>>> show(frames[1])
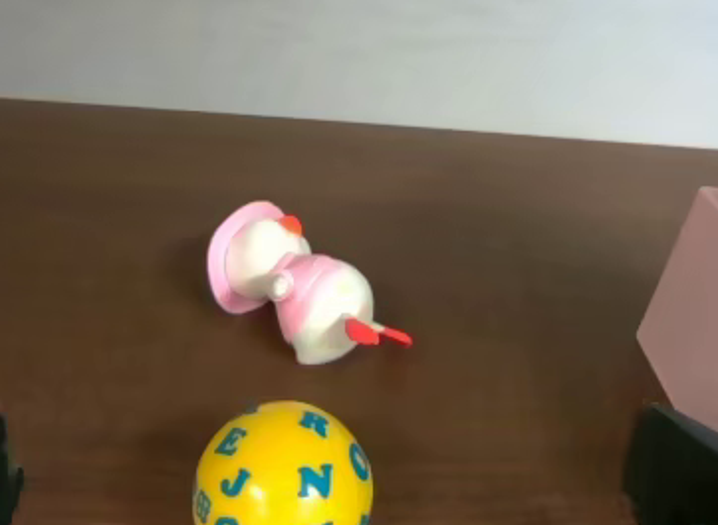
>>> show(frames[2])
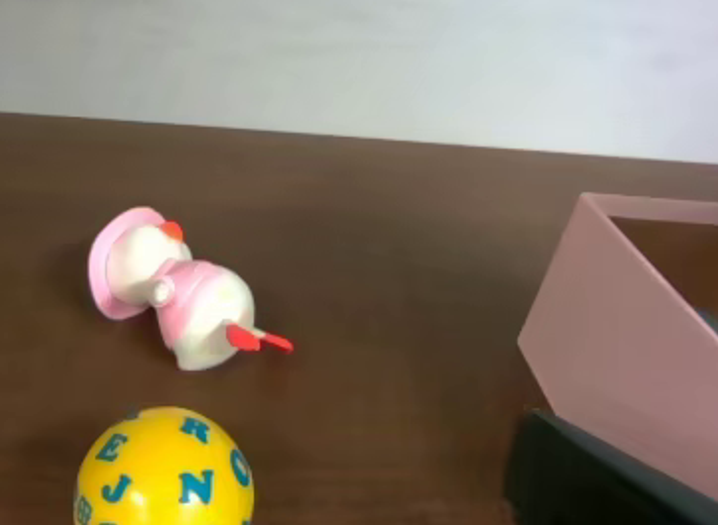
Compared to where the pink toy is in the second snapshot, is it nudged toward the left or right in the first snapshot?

right

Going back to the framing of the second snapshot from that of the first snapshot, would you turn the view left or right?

right

